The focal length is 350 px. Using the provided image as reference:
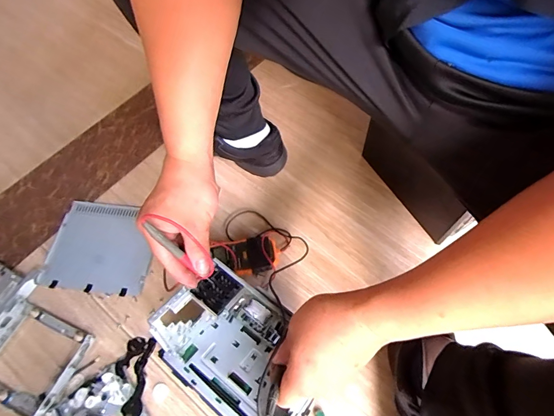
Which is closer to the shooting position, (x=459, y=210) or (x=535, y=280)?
(x=535, y=280)

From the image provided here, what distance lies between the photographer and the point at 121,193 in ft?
2.278

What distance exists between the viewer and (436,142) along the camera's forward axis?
12.13 inches

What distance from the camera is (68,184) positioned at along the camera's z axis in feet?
2.326

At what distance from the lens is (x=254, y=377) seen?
19.37 inches

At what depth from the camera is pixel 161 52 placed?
318mm

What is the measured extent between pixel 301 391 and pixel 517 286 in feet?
0.614

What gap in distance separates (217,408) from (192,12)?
18.22 inches

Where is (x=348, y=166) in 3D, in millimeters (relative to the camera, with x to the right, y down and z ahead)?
(146, -82, 687)

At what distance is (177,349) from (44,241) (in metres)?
0.336

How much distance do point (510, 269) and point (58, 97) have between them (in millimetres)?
925

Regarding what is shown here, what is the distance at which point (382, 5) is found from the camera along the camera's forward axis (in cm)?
27.4

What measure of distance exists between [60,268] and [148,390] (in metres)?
0.259

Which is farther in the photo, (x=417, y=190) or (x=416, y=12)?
(x=417, y=190)

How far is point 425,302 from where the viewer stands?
0.227 metres

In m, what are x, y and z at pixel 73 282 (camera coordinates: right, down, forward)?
(-0.334, 0.124, 0.613)

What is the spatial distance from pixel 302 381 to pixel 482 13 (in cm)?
31.3

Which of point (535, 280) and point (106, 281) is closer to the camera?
point (535, 280)

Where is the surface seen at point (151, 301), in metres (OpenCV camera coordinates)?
(-0.203, 0.154, 0.594)

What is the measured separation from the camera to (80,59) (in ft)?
2.909

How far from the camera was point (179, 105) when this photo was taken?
1.100 ft

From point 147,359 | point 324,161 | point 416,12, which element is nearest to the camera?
point 416,12

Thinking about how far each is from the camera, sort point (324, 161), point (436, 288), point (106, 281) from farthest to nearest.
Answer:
1. point (324, 161)
2. point (106, 281)
3. point (436, 288)
